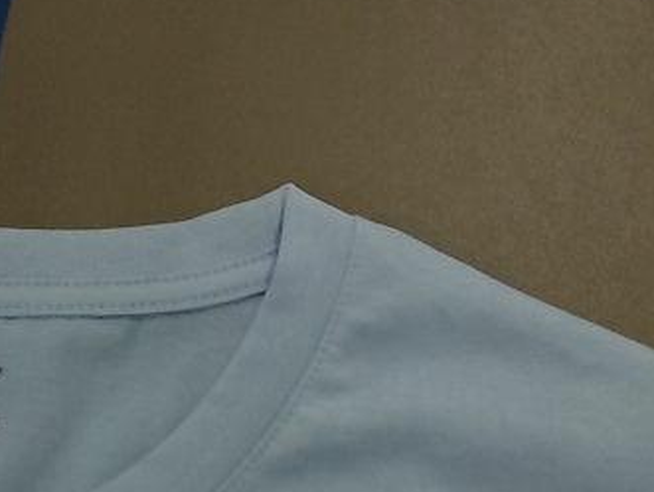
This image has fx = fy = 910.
measured depth of point 479,204:
23.9cm
point 526,356 distance from point 255,251:
7.0cm
distance point 423,453 to point 202,16:
13.5cm
point 526,356 z distance from camera:
22.2cm
point 368,129 → point 514,378 length:
7.5cm
